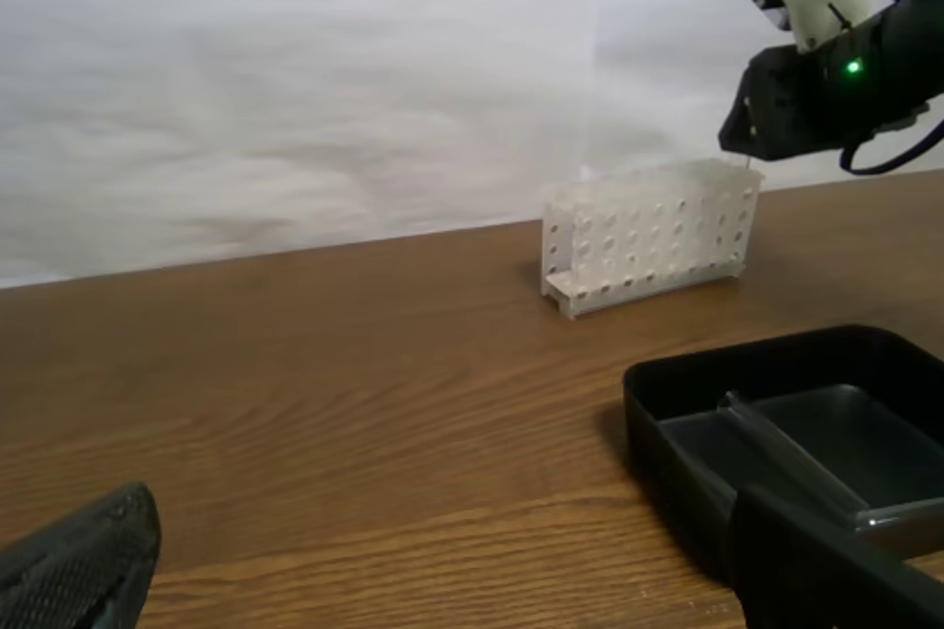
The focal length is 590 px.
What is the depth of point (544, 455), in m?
0.35
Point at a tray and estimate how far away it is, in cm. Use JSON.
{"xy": [667, 404], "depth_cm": 36.0}
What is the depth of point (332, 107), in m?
0.57
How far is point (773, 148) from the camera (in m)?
0.37
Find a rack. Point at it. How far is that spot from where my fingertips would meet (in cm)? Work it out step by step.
Where the fingertips would meet: pixel (439, 522), depth: about 9.6 cm
Rack: pixel (653, 238), depth: about 47.9 cm
Ahead = object depth - fingertip depth = 47.9 - 9.6 = 38.3 cm
Right of the fingertips: about 17.7 cm
Down from the fingertips: about -9.1 cm
Straight-line distance = sqrt(ahead^2 + right^2 + down^2) = sqrt(38.3^2 + 17.7^2 + (-9.1)^2) = 43.2 cm
